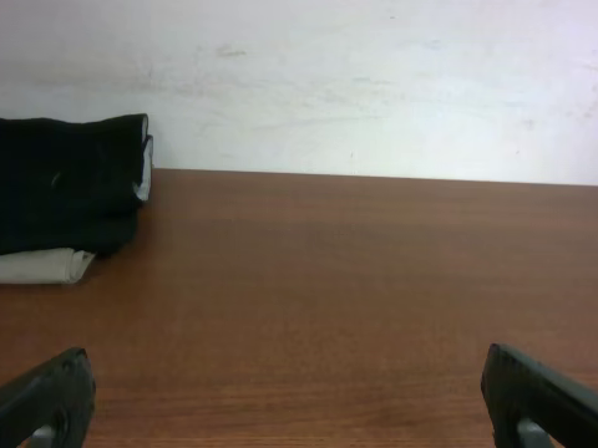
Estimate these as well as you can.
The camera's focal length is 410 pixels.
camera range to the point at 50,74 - 0.538 metres.
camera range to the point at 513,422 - 0.084 metres.
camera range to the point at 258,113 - 0.581 metres.
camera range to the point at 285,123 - 0.591 metres.
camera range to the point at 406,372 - 0.313 metres.
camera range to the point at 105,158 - 0.487 metres.
